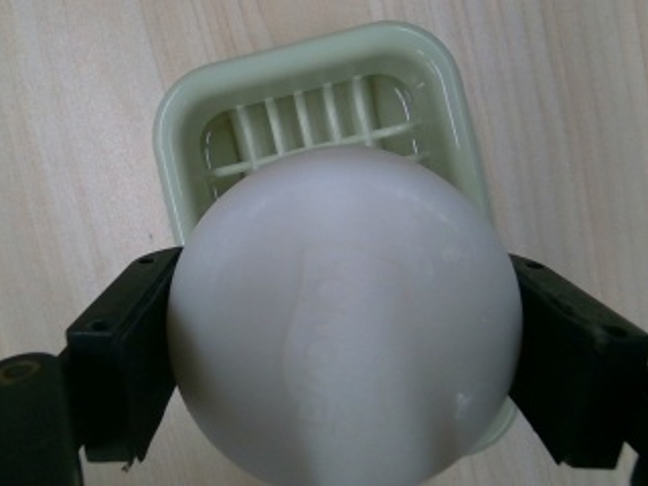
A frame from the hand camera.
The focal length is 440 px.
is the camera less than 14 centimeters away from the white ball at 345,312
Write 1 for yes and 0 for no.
1
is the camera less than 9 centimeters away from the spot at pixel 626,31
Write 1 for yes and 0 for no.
0
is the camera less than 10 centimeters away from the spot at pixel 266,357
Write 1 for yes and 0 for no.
1
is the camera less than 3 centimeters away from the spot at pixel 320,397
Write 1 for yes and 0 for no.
0
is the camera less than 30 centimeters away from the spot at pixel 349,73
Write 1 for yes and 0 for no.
1
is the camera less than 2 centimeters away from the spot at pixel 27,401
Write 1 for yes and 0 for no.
0
